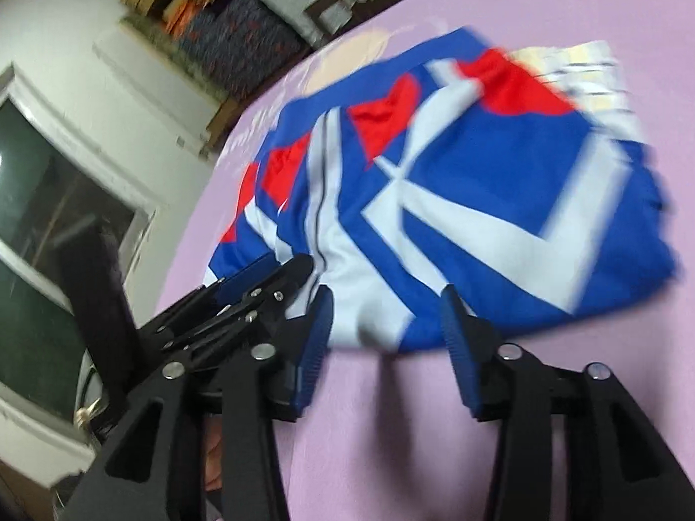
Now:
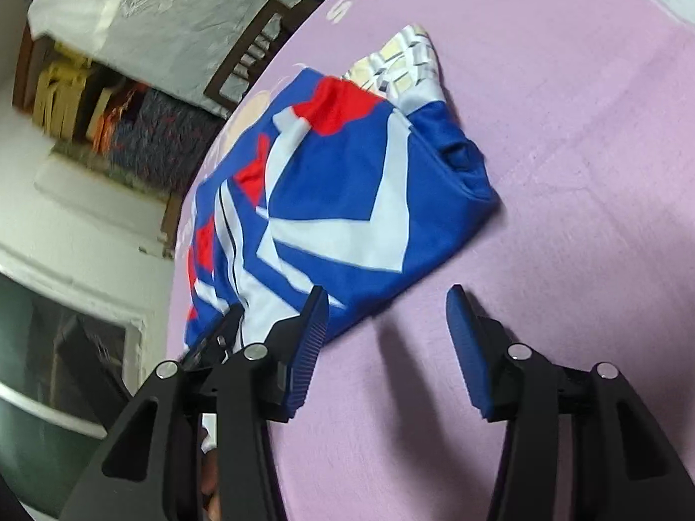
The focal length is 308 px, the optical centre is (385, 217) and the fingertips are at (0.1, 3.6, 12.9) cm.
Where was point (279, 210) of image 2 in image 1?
[424, 175]
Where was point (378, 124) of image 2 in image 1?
[570, 133]
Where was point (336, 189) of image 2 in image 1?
[504, 184]
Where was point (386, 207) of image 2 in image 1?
[571, 232]
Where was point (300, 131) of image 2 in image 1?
[469, 94]
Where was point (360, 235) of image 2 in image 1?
[528, 250]
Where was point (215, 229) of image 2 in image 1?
[306, 159]
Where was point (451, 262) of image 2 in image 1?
[614, 320]
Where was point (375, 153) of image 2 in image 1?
[561, 164]
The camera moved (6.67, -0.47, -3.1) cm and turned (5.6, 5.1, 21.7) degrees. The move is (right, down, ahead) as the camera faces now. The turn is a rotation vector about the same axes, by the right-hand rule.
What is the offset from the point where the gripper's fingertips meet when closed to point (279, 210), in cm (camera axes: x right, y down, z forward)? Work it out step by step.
Match in image 1: (424, 175)
Lens distortion: small
Corrected for the turn = (424, 175) rotated by (-5.6, -5.1, -21.7) degrees = (384, 199)
Shift in x = 384 - 279 = 105 px
Pixels from centre = 384 - 385 = -1 px
Depth = (focal length * move right - pixels from centre * move ahead) / shift = (308 * 6.67 - (-1) * (-3.1)) / 105 = (2054.36 - 3.1) / 105 = 2051.26 / 105 = 19.5 cm
Right of the camera ≈ -7.0 cm
Down from the camera ≈ -0.5 cm
Offset = (right, down, depth) - fingertips = (-7.0, -0.5, 19.5) - (0.1, 3.6, 12.9) = (-7.1, -4.1, 6.6) cm
Would the fingertips close on that exact spot? no
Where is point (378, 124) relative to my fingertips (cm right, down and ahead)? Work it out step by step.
Match in image 1: (570, 133)
Lens distortion: too large to triangulate
Estimated depth ≈ 16.9 cm
Right of the camera ≈ -0.4 cm
Down from the camera ≈ -5.3 cm
Offset = (right, down, depth) - fingertips = (-0.4, -5.3, 16.9) - (0.1, 3.6, 12.9) = (-0.5, -8.9, 4.0) cm
Would the fingertips close on that exact spot? no
